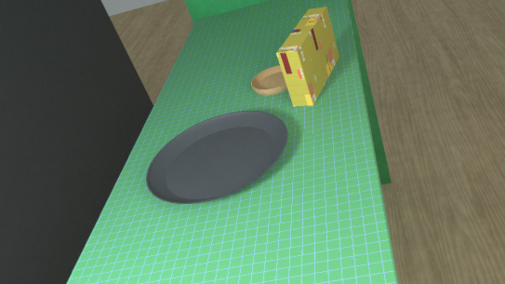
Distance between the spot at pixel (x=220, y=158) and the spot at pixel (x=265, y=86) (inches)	11
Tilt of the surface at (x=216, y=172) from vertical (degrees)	90
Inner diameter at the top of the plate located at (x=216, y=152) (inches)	11
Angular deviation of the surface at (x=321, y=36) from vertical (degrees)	0
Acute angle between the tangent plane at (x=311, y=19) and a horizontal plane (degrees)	1
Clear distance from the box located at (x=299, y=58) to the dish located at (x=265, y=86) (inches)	1
